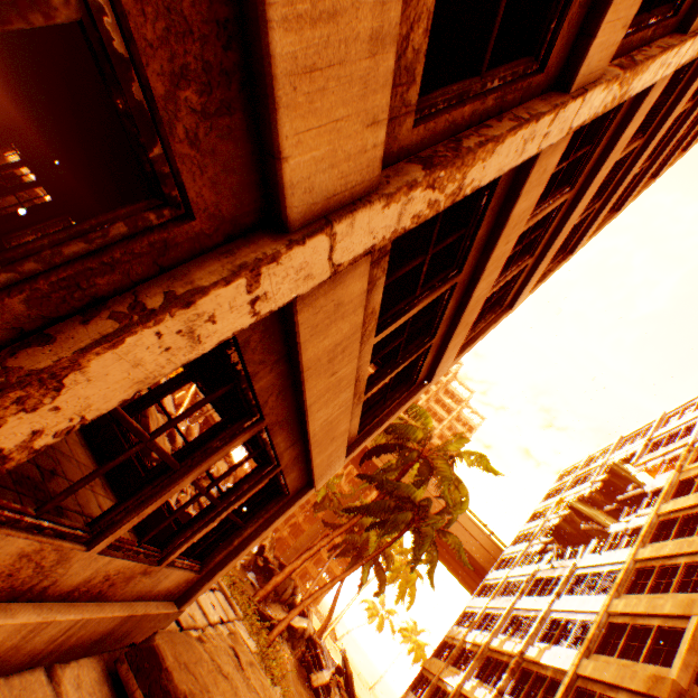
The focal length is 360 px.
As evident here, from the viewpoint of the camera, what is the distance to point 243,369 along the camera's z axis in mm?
2633

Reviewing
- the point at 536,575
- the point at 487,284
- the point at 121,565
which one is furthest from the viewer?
the point at 536,575

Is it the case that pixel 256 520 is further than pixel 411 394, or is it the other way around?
pixel 411 394

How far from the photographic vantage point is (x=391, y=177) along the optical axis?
2.19 m

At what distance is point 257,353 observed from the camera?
2.54 m

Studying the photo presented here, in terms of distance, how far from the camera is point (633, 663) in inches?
514

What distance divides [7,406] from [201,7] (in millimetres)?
1503

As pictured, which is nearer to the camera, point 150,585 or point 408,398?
point 150,585

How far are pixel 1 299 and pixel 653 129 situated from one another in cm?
1033

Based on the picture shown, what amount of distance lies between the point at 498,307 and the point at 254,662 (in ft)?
26.6

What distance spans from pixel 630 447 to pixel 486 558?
18.5 meters

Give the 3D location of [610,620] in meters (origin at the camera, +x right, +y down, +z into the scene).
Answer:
(11.48, 11.91, 15.78)

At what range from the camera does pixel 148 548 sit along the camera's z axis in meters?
3.53

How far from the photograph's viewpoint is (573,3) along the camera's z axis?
2.50m

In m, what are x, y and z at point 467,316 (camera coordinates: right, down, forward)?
(1.91, -0.52, 5.76)

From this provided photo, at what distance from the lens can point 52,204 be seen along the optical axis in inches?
373

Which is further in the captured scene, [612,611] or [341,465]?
[612,611]

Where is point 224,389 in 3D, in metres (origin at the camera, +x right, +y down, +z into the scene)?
(-0.93, 0.30, 2.70)

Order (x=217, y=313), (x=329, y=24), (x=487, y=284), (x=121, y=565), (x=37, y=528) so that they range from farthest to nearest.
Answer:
(x=487, y=284), (x=121, y=565), (x=37, y=528), (x=217, y=313), (x=329, y=24)

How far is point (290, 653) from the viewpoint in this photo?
15.9 m

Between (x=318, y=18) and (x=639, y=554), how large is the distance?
24.1 meters

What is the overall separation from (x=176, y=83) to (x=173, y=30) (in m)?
0.14

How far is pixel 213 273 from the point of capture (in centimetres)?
165
